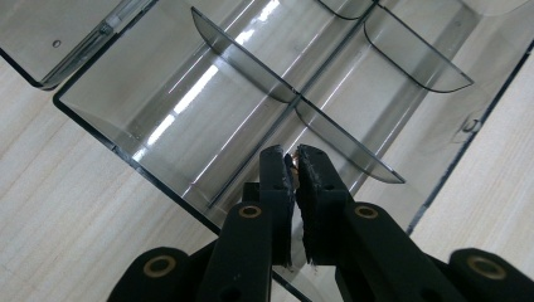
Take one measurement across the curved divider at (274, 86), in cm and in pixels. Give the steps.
Actual span ≈ 12.0 cm
Edges: (194, 21), (393, 183)
Span in the image = sqrt((393 - 194)^2 + (183 - 21)^2) = 257 px
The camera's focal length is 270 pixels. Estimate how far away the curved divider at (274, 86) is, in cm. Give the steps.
Depth = focal length * actual span / span in the image = 270 * 12.0 / 257 = 12.6 cm
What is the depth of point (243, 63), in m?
0.130
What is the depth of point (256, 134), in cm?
13.9
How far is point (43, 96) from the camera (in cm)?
13.0
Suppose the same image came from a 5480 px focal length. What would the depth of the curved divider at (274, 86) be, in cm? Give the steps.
Depth = focal length * actual span / span in the image = 5480 * 12.0 / 257 = 255.9 cm
